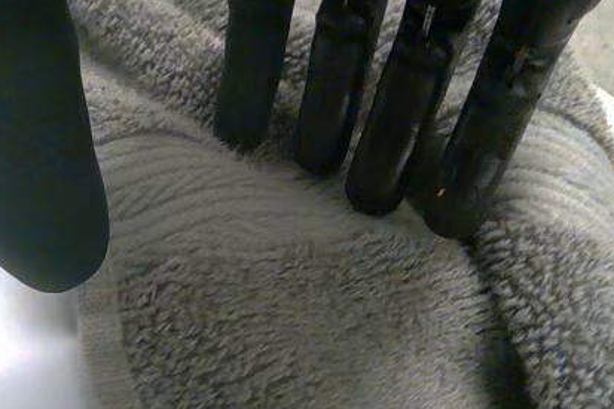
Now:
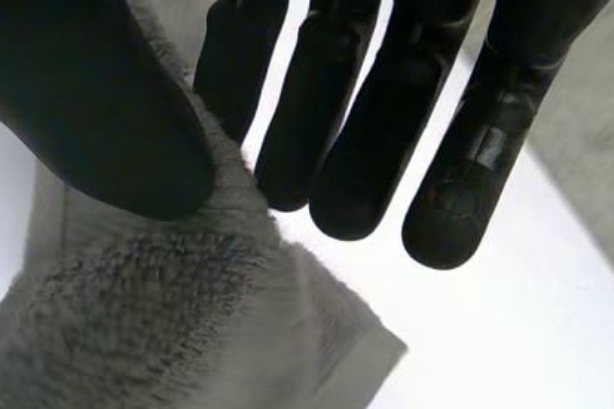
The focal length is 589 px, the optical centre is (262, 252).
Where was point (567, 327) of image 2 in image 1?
out of view
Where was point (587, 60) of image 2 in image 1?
out of view
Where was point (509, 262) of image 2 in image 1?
out of view
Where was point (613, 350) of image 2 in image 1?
out of view
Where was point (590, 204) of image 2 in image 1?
out of view
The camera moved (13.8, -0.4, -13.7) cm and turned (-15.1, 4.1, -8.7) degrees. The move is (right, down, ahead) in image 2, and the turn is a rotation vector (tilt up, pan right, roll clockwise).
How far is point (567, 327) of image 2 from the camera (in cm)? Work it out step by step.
In image 1: out of view, so can't triangulate
Depth ≈ 58.6 cm
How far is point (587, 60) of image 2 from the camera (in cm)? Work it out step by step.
In image 1: out of view, so can't triangulate
Depth ≈ 65.0 cm
